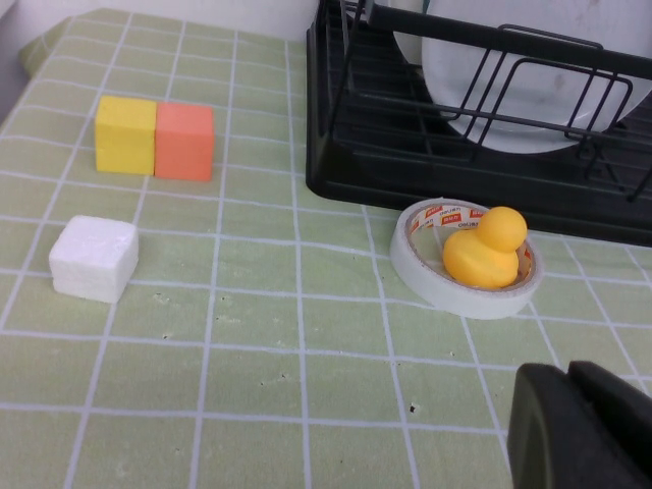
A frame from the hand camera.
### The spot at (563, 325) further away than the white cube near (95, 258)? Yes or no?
yes

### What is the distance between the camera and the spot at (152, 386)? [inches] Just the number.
11.8

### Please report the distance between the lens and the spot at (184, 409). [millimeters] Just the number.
295

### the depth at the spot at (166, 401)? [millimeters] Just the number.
296

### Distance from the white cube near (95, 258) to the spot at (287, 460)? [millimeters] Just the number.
143

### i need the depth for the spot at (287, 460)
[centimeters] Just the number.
28.5

